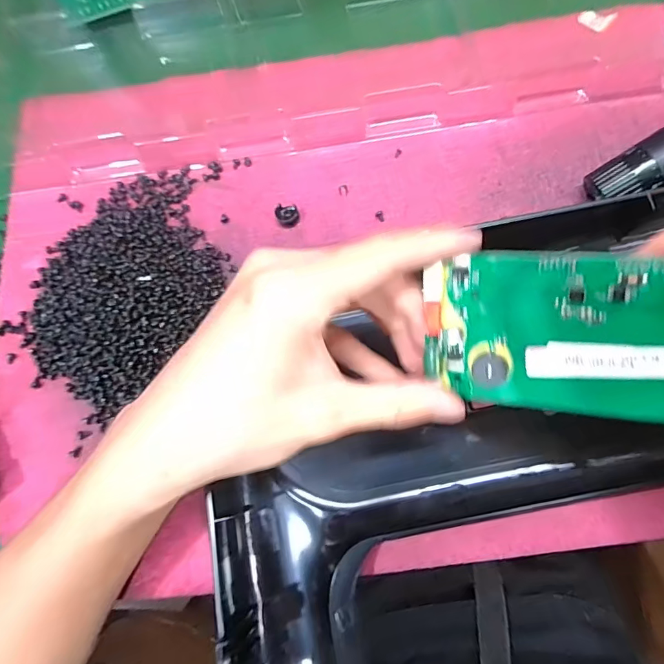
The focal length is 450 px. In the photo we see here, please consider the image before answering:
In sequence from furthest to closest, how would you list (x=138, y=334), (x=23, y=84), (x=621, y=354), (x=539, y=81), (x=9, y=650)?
(x=23, y=84)
(x=539, y=81)
(x=138, y=334)
(x=9, y=650)
(x=621, y=354)

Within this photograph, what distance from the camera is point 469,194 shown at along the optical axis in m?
0.279

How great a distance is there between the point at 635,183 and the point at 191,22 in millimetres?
319

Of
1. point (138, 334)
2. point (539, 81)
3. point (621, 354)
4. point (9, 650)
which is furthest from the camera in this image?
point (539, 81)

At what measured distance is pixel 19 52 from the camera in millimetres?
330

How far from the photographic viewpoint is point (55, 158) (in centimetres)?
31.1

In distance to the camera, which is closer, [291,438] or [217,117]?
[291,438]

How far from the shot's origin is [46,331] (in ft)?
0.897

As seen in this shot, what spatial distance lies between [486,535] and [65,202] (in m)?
0.325

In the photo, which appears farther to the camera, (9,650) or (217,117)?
(217,117)

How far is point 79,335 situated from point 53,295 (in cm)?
3.3

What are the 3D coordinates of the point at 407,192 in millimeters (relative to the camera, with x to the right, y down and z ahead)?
(49, -90, 285)

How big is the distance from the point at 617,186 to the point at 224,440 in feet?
0.815

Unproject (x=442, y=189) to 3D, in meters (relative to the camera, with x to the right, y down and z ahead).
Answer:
(0.072, -0.092, 0.282)

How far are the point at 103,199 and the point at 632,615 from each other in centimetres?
84.9

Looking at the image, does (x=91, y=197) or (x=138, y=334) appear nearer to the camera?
(x=138, y=334)

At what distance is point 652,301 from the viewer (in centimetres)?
15.3

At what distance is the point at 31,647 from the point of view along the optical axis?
0.695ft

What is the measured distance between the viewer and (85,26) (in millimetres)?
333

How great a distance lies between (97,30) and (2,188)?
0.134m

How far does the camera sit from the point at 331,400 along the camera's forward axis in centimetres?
16.9

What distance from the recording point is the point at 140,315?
0.264 meters

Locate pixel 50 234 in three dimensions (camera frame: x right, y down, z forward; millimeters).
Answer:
(-179, -63, 298)
